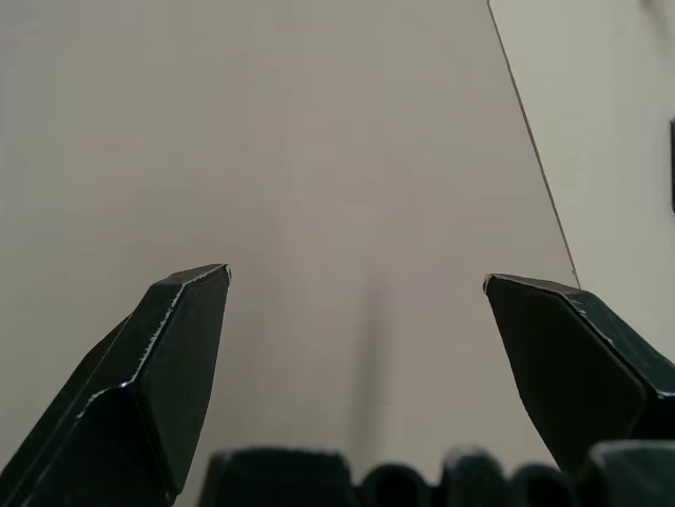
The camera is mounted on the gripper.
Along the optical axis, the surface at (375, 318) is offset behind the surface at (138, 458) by 0.107 m.
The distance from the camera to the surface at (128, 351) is 0.060 m.
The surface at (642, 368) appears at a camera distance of 0.058 m.
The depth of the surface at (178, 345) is 0.068 m.
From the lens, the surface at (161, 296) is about 0.071 m away.
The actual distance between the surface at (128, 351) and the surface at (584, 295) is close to 0.074 m.
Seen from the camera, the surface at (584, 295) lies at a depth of 0.071 m.
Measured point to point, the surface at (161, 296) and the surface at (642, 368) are 0.074 m apart.
